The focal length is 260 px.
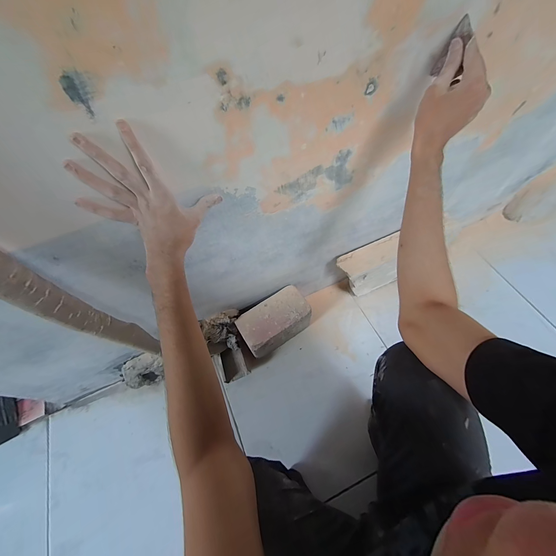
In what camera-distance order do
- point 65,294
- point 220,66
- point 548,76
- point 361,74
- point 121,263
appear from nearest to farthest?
1. point 220,66
2. point 361,74
3. point 65,294
4. point 121,263
5. point 548,76

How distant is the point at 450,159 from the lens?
60.6cm

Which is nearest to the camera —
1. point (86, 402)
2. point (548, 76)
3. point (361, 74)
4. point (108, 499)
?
point (361, 74)

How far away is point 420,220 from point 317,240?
0.850 feet

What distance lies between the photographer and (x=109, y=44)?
0.769ft

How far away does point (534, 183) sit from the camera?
2.939 feet

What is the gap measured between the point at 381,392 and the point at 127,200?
0.45 meters

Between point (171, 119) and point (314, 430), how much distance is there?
735 millimetres

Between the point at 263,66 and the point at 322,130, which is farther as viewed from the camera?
the point at 322,130

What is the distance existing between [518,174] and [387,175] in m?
0.65

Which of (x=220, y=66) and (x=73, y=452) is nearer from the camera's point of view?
(x=220, y=66)

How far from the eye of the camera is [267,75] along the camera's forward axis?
30.3cm

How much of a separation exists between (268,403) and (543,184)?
1.19 m

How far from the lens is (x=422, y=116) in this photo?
36.2cm

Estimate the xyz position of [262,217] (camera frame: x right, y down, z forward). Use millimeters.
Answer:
(-30, -116, 486)

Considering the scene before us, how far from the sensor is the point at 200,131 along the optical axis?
0.32 meters

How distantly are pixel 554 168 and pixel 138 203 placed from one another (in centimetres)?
129.0

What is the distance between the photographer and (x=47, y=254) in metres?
0.37

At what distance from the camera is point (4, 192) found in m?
0.31

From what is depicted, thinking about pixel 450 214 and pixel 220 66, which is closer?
pixel 220 66

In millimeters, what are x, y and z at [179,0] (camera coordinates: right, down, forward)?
(-89, -251, 232)

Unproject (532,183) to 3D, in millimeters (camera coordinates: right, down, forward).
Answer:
(890, -331, 898)

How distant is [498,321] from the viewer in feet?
2.64
